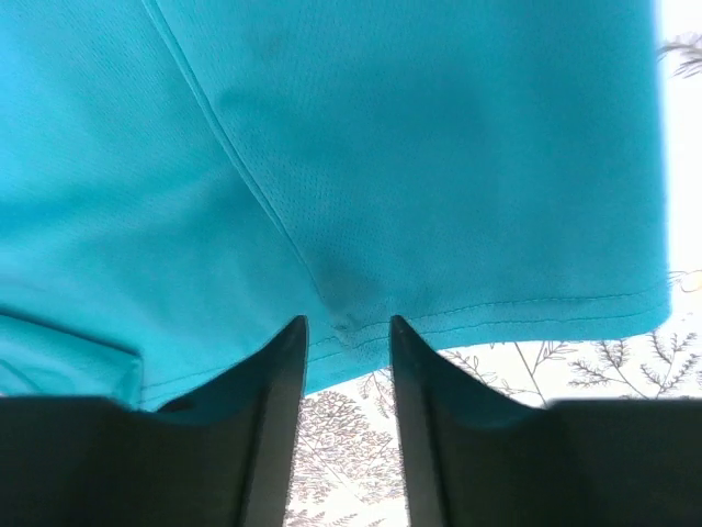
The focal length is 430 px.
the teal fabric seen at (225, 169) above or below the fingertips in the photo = above
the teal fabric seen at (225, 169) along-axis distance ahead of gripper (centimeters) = 3
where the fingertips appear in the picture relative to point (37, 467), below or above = above
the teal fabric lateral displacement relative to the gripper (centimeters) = 4 left
